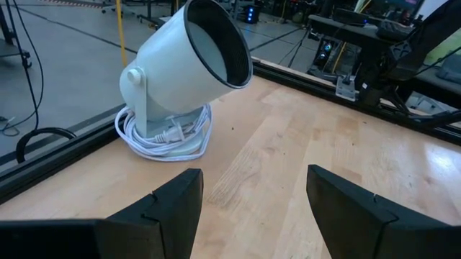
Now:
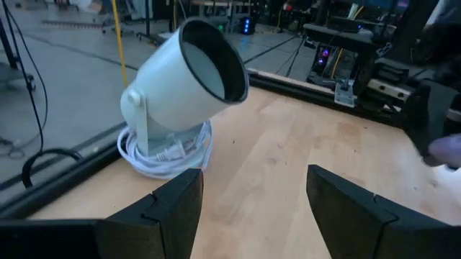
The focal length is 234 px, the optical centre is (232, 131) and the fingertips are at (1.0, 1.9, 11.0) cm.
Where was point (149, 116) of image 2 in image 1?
[149, 97]
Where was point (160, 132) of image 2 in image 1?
[159, 113]
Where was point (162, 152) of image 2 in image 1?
[160, 134]
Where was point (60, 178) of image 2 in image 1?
[54, 155]
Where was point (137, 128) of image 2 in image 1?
[135, 108]
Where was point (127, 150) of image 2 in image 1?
[124, 130]
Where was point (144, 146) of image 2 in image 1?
[142, 127]
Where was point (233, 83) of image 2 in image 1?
[236, 68]
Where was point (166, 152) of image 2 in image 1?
[165, 134]
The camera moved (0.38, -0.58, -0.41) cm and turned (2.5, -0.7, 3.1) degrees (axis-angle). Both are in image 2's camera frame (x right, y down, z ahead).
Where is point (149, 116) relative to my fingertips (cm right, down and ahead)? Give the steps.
In image 1: (149, 97)
Lens distortion: small
With the camera's turn undone = (149, 97) rotated by (-2.5, 0.7, -3.1) degrees = (151, 112)
Shift in y = 112 - 116 = -4 px, too small to triangulate
Depth ≈ 28.1 cm
Right of the camera = (x - centre x) × depth / focal length = (149 - 232) × 28.1 / 234 = -10.0 cm
Down from the camera = (y - centre y) × depth / focal length = (116 - 131) × 28.1 / 234 = -1.8 cm
Offset = (right, down, depth) - fingertips = (-10.0, -1.8, 28.1) - (1.0, 1.9, 11.0) = (-11.0, -3.7, 17.1) cm
Between the fingers? no
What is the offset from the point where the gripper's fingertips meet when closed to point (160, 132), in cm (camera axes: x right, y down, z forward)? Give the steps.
In image 1: (159, 113)
Lens distortion: small
With the camera's turn undone = (159, 113) rotated by (-2.5, 0.7, -3.1) degrees = (162, 127)
Shift in y = 127 - 132 = -5 px, too small to triangulate
Depth ≈ 30.5 cm
Right of the camera = (x - centre x) × depth / focal length = (160 - 232) × 30.5 / 234 = -9.4 cm
Down from the camera = (y - centre y) × depth / focal length = (132 - 131) × 30.5 / 234 = 0.1 cm
Offset = (right, down, depth) - fingertips = (-9.4, 0.1, 30.5) - (1.0, 1.9, 11.0) = (-10.4, -1.8, 19.5) cm
Between the fingers? no
